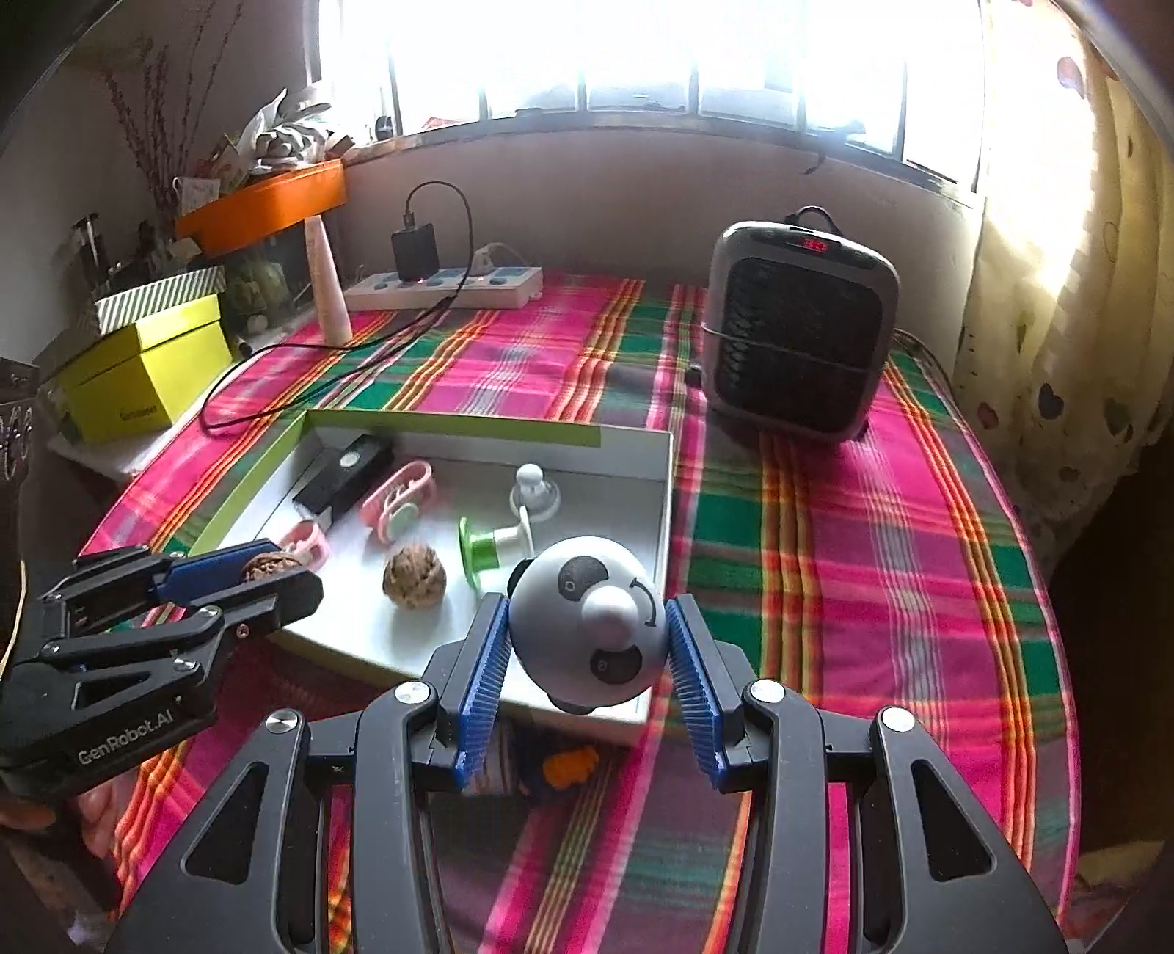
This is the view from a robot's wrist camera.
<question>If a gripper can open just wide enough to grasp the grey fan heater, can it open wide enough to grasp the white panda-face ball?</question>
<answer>yes</answer>
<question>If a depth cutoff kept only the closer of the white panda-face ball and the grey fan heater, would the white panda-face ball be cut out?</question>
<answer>no</answer>
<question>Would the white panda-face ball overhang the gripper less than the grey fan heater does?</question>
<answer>yes</answer>
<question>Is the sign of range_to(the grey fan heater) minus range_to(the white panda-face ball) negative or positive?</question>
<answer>positive</answer>
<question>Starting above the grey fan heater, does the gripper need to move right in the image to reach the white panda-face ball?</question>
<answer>no</answer>
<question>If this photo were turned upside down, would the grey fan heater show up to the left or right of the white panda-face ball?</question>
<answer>left</answer>
